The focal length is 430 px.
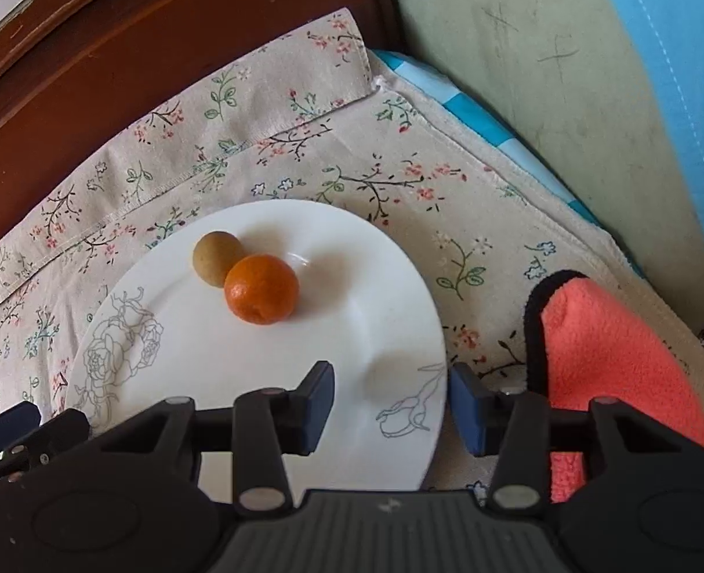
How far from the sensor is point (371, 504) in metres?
0.06

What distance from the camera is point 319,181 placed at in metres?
0.25

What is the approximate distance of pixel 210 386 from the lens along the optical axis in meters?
0.19

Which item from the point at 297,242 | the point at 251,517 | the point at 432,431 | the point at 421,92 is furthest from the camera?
the point at 421,92

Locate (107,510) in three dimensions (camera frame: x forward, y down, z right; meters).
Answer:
(0.050, 0.033, -0.037)

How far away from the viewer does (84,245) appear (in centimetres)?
29.9

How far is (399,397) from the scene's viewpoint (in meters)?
0.16

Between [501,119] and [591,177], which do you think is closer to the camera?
[591,177]

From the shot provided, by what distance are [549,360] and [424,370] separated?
0.160 feet

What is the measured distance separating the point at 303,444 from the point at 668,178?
0.510 feet

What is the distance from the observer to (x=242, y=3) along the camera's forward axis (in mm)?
255

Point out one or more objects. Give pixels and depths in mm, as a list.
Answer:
- grey-green cushion [521,72]: 195 mm
- tan round fruit [218,258]: 211 mm
- orange mandarin [260,289]: 183 mm
- white plate [370,309]: 188 mm
- coral-pink towel [615,355]: 126 mm

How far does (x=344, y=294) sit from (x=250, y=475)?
0.14 meters

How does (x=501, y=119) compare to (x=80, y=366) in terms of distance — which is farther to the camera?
(x=501, y=119)

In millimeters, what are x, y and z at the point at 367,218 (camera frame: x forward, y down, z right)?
(228, -36, 8)

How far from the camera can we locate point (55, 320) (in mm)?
259

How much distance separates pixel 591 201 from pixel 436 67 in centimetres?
17.2

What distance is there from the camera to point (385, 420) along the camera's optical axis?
0.523ft
